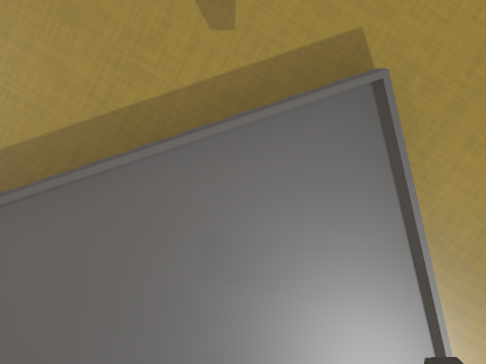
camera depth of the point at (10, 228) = 19.5 centimeters
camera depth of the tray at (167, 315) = 20.6 centimeters
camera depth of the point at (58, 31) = 18.4 centimeters
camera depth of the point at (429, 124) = 19.8 centimeters
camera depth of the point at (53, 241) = 19.7 centimeters
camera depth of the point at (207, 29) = 18.7 centimeters
